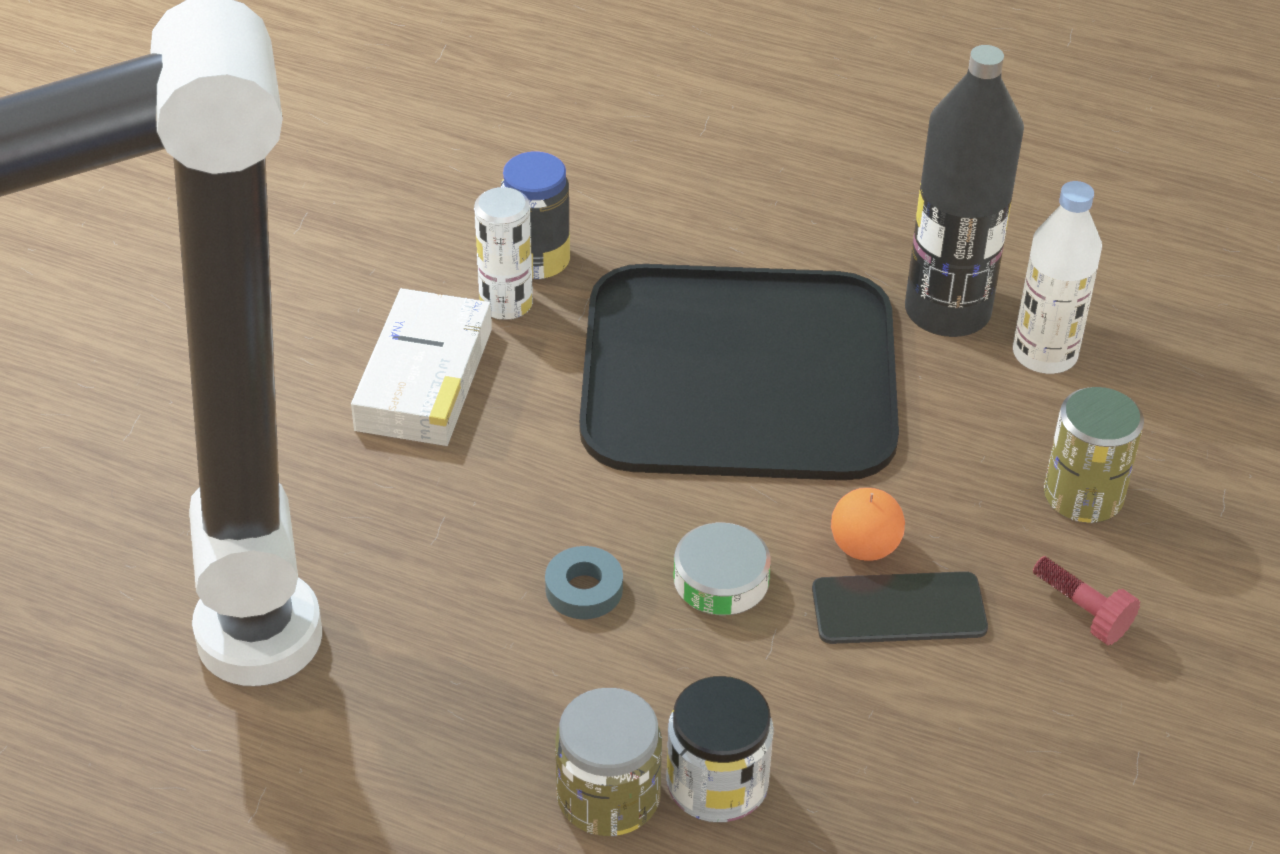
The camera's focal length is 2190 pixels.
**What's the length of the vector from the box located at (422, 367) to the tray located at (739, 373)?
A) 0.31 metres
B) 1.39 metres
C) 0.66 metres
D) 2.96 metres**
A

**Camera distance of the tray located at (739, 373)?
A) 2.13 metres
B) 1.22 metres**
A

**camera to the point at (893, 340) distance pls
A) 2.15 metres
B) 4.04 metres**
A

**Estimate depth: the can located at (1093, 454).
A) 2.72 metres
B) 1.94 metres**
B

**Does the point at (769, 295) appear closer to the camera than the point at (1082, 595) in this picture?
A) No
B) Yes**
A

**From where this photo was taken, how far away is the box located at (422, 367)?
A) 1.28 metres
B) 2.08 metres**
B

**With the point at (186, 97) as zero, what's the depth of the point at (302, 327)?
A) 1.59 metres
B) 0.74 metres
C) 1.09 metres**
B

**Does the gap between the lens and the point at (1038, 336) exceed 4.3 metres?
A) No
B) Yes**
A

